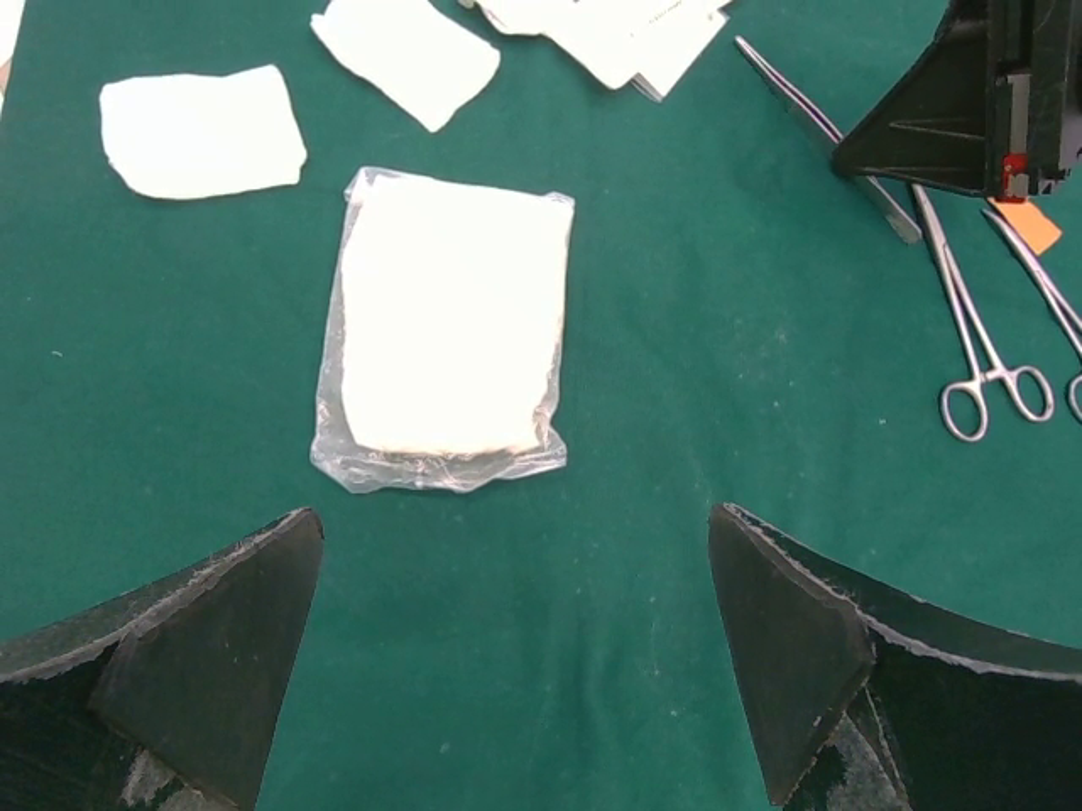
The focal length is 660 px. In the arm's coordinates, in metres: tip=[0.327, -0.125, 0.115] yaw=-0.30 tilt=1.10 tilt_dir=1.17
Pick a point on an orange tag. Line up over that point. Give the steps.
Orange tag: pixel (1027, 218)
Where the gripper would land: (468, 542)
Offset right in the image ~ 0.290 m
Offset up in the image ~ 0.173 m
Image right, in the arm's axes = (cos(yaw), sin(yaw)) = (cos(-0.30), sin(-0.30)) = (0.955, -0.296)
Image up, in the arm's axes = (-sin(yaw), cos(yaw)) = (0.296, 0.955)
Move = offset right * image right + offset up * image up = 0.290 * (0.955, -0.296) + 0.173 * (0.296, 0.955) = (0.328, 0.079) m
Goal = tip + move = (0.327, -0.125) + (0.328, 0.079) = (0.655, -0.046) m
Distance to move = sqrt(0.328**2 + 0.079**2) = 0.337 m
Lined up already (within 0.02 m)? 0.337 >= 0.02, so no
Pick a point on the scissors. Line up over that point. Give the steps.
Scissors: pixel (1050, 288)
Where the gripper would land: (468, 542)
Offset right in the image ~ 0.296 m
Offset up in the image ~ 0.135 m
Image right, in the arm's axes = (cos(yaw), sin(yaw)) = (cos(-0.30), sin(-0.30)) = (0.955, -0.296)
Image up, in the arm's axes = (-sin(yaw), cos(yaw)) = (0.296, 0.955)
Move = offset right * image right + offset up * image up = 0.296 * (0.955, -0.296) + 0.135 * (0.296, 0.955) = (0.323, 0.041) m
Goal = tip + move = (0.327, -0.125) + (0.323, 0.041) = (0.650, -0.084) m
Distance to move = sqrt(0.323**2 + 0.041**2) = 0.326 m
Lined up already (within 0.02 m)? 0.326 >= 0.02, so no
